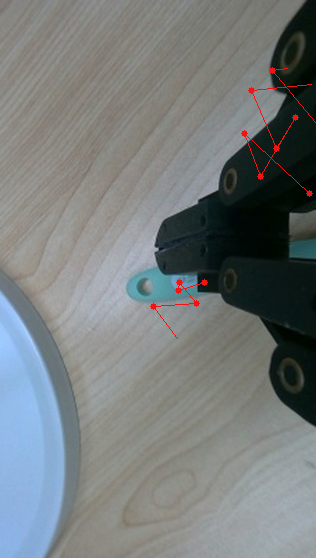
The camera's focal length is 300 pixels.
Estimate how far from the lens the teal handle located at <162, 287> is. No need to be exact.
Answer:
13 cm
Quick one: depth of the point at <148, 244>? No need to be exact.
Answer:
13 cm
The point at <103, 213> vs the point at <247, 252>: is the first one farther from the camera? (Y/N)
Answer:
Y
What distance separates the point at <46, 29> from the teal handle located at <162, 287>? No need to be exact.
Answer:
13 cm
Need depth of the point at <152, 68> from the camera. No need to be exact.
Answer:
13 cm
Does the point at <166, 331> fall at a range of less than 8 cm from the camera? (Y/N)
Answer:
N
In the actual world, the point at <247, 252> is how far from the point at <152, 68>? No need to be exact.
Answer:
10 cm
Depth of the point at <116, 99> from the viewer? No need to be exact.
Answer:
13 cm
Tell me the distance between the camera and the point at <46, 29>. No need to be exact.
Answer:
14 cm
